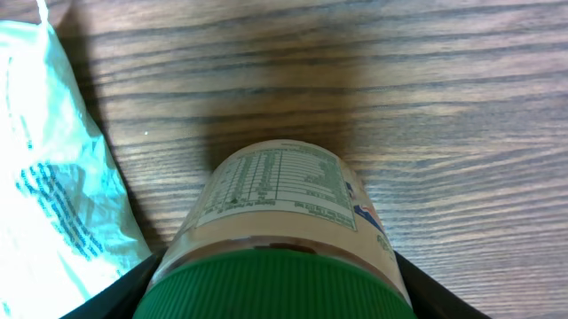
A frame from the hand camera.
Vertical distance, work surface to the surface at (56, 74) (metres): 0.017
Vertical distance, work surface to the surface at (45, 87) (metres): 0.021
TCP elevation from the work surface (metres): 0.032
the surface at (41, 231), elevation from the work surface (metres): 0.030
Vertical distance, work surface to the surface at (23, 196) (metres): 0.030
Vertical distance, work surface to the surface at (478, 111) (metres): 0.000
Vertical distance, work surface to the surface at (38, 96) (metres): 0.023
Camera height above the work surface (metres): 0.104
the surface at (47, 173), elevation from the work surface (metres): 0.025
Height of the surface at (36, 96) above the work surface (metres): 0.023
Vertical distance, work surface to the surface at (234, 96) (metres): 0.000
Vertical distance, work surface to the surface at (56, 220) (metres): 0.029
